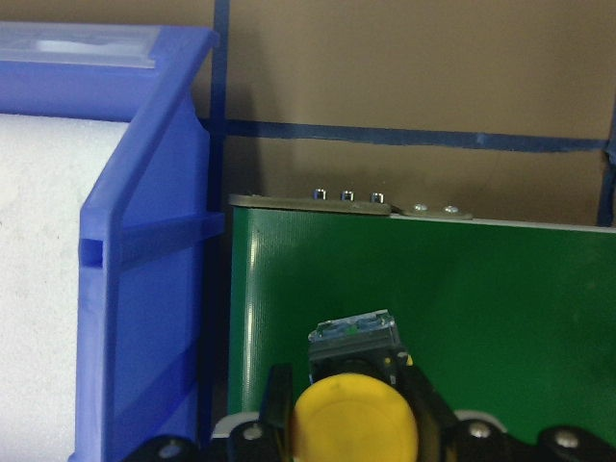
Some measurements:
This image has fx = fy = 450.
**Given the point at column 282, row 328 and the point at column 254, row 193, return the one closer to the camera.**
The point at column 282, row 328

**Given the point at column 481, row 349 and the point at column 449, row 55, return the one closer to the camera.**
The point at column 481, row 349

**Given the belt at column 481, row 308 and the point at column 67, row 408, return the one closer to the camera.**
The belt at column 481, row 308

